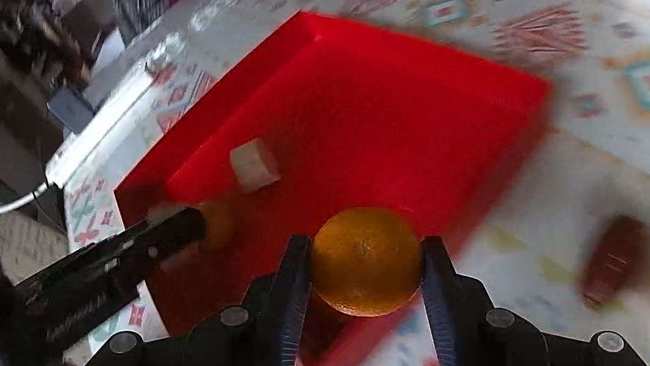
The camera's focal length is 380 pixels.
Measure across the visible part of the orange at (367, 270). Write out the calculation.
Physical size: about 3.4 cm
Opposite edges: (367, 207), (367, 317)
Apparent size = 317 - 207 = 110 px
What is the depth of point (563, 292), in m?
0.147
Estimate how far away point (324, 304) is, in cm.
18.4
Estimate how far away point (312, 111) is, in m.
0.281
